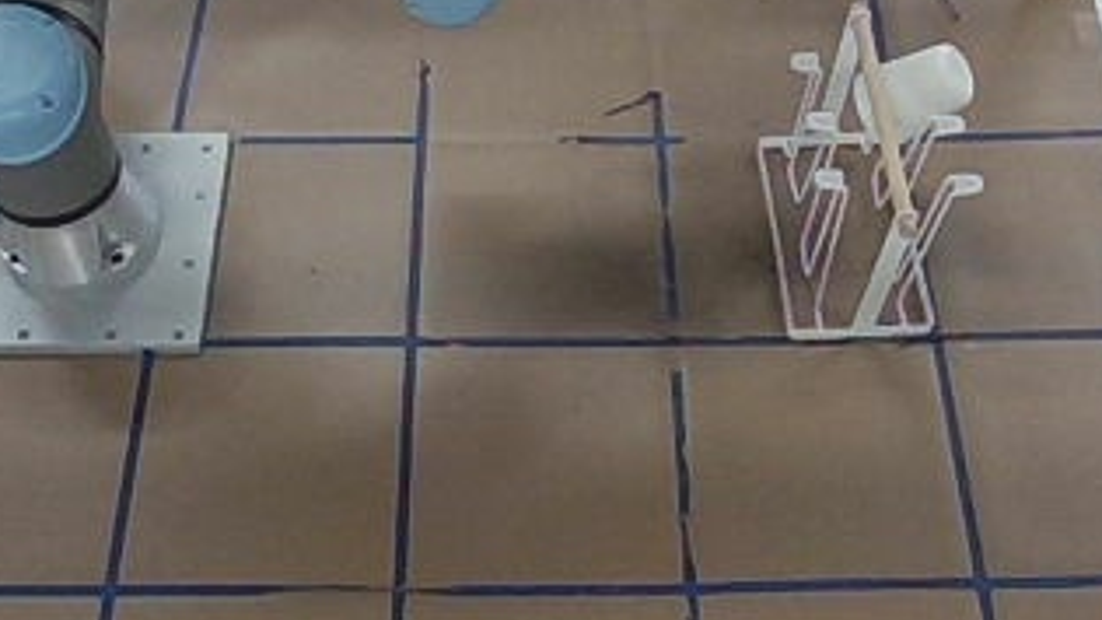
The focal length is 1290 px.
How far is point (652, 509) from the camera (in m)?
1.09
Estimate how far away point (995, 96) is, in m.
1.32
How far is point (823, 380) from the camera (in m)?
1.15
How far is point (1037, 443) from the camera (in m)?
1.12
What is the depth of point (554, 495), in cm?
110.8
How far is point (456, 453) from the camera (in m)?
1.12
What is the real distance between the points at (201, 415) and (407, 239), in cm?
25.7
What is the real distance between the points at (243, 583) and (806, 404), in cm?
51.0
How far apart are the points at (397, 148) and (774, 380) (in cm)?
44.6
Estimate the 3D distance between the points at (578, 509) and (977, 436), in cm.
35.5
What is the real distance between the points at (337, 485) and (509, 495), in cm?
14.8
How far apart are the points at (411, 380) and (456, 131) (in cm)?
29.4
